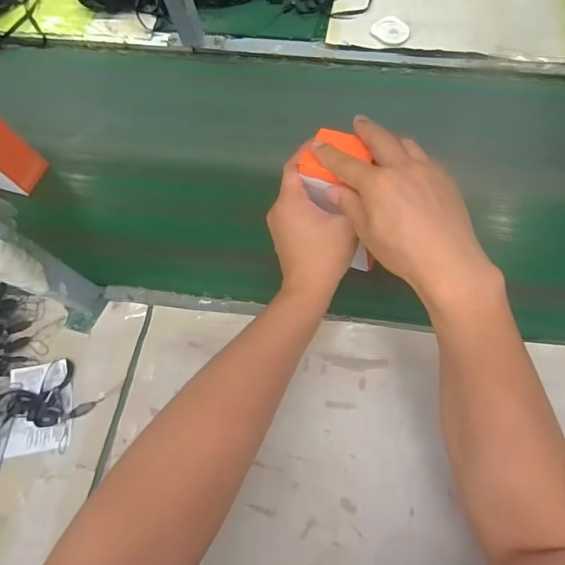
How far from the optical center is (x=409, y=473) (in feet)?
1.467

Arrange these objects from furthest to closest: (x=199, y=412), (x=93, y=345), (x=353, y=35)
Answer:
(x=353, y=35), (x=93, y=345), (x=199, y=412)

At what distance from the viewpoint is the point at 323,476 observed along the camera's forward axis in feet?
1.516

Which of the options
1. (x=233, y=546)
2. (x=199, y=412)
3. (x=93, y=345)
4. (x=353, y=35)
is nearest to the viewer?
(x=199, y=412)

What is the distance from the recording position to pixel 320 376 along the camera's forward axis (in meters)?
0.489

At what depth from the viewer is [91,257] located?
695 millimetres

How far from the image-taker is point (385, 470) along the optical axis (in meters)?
0.453

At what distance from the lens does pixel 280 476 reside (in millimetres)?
466

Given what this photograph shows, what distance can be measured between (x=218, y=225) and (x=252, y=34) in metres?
0.317

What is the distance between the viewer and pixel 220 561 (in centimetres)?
45.2

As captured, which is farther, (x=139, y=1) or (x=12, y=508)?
(x=139, y=1)

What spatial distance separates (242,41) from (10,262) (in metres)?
0.489

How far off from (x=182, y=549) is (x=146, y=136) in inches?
22.21

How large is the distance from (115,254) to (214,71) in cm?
32.7

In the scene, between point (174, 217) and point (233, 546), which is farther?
point (174, 217)

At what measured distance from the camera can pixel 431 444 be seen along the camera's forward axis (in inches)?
17.67

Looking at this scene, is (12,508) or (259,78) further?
(259,78)

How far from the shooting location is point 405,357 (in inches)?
18.83

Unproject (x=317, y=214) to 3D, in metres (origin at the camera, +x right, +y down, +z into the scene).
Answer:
(0.033, -0.062, 0.393)

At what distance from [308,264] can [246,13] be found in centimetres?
53.5

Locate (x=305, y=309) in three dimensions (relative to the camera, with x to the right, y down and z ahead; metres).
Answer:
(0.022, 0.023, 0.400)

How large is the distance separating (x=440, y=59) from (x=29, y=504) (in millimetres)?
749

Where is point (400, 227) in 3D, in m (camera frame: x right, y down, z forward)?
(0.088, -0.041, 0.319)
